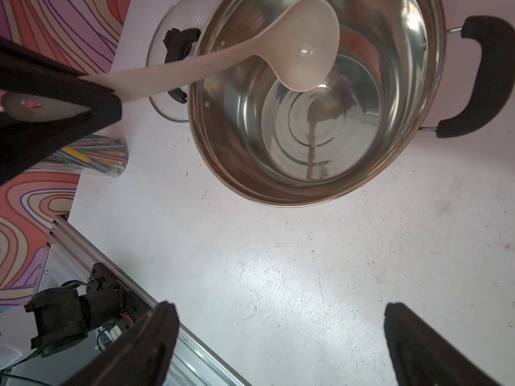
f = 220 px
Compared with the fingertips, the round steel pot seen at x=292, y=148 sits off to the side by 1 cm right.
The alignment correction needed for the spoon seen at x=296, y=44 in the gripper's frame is 1 cm right and 12 cm up.
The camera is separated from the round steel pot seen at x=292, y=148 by 34 cm.
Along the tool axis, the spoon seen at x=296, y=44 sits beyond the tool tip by 24 cm.
